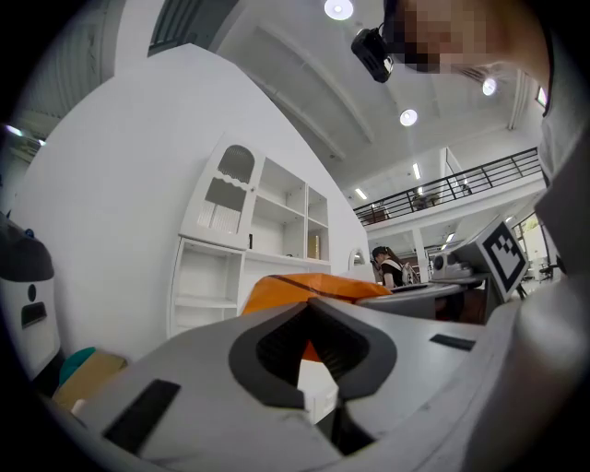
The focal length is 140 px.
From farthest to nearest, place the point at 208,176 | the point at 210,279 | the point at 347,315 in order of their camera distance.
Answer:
the point at 210,279, the point at 208,176, the point at 347,315

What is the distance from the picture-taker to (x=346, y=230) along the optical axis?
6.720ft

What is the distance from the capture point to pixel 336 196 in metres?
2.189

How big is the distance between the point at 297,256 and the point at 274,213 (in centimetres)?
33.6

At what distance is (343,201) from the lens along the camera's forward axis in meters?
2.336

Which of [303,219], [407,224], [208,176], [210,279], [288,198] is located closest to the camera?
[208,176]

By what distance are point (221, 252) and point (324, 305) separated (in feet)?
1.956

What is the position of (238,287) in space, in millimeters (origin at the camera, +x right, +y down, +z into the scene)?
(-267, 235, 563)

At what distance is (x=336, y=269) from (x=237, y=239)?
4.272ft

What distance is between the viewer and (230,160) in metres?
0.675

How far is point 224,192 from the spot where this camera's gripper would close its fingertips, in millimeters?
679

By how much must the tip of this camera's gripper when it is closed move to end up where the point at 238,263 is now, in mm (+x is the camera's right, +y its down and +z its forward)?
(-292, 83, 505)

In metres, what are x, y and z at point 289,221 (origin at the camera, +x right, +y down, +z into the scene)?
(-0.076, -0.096, 1.059)

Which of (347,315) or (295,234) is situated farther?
(295,234)

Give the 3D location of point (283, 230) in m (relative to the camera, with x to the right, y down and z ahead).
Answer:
(-0.124, -0.026, 1.109)

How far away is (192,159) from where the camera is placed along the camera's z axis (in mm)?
718

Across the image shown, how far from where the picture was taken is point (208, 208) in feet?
1.798

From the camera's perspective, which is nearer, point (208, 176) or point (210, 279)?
point (208, 176)

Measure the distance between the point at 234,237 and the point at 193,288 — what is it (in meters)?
0.364

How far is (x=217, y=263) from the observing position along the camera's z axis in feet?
2.343

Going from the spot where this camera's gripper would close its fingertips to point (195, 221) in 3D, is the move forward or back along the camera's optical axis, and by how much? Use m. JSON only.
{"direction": "forward", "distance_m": 0.384}

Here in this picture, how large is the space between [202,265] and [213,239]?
0.252 meters

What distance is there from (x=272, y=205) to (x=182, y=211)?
526 mm

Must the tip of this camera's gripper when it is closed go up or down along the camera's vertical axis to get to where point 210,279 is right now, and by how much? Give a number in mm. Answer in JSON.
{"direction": "down", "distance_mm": 196}

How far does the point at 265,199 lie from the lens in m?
0.787

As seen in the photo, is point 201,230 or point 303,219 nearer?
point 201,230

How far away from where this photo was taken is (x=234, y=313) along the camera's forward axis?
539mm
